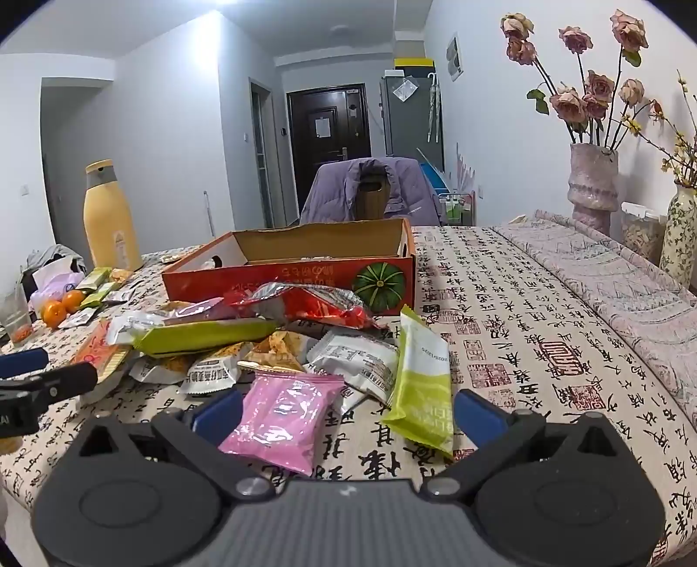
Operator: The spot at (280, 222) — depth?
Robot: From the lens, the spot at (280, 222) is about 4.136 metres away.
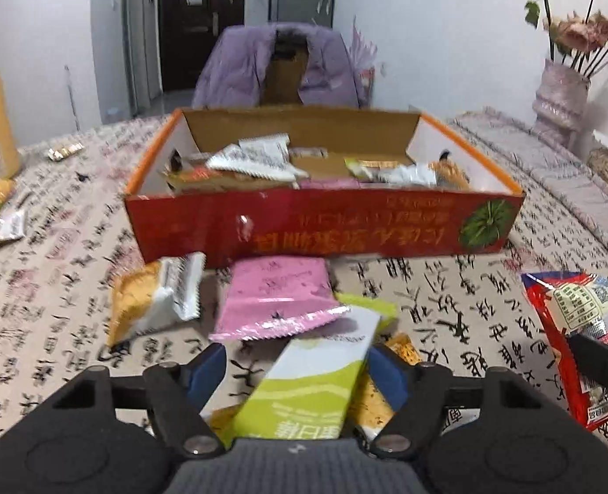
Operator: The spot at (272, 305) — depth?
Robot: From the lens, the spot at (272, 305) is about 0.165 metres away.
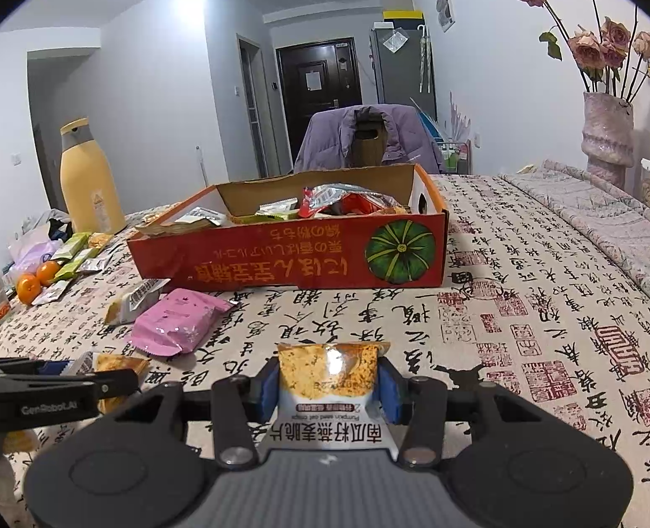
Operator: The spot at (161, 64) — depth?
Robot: From the lens, the spot at (161, 64) is about 2.221 metres away.
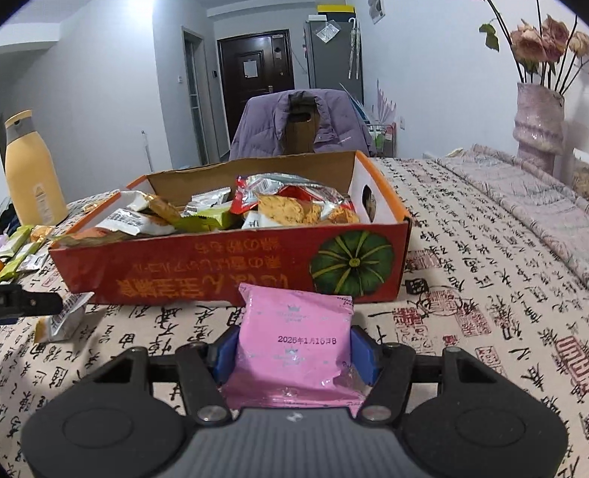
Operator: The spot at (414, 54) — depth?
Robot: From the lens, the spot at (414, 54) is about 1.238 metres away.
